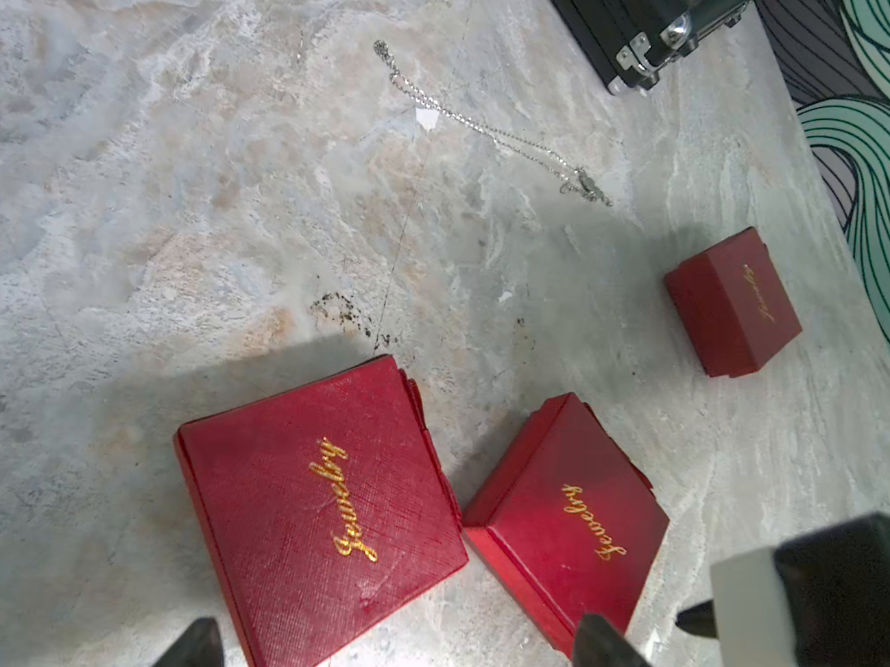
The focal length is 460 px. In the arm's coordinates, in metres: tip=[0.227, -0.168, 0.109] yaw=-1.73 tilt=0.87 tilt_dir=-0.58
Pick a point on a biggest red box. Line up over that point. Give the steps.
Biggest red box: pixel (318, 519)
Spot straight below the gripper: (307, 589)
Error right in the image ≈ 0.002 m
Error up in the image ≈ 0.021 m
Image right, in the arm's axes = (cos(yaw), sin(yaw)) = (cos(-1.73), sin(-1.73)) = (-0.159, -0.987)
Image up, in the arm's axes = (-sin(yaw), cos(yaw)) = (0.987, -0.159)
Move = error right × image right + error up × image up = 0.002 × (-0.159, -0.987) + 0.021 × (0.987, -0.159) = (0.020, -0.005) m
Goal = tip + move = (0.227, -0.168) + (0.020, -0.005) = (0.247, -0.173) m
Distance to move = √(0.020² + (-0.005)²) = 0.021 m
Already lined up (within 0.02 m)? 0.021 ≥ 0.02, so no
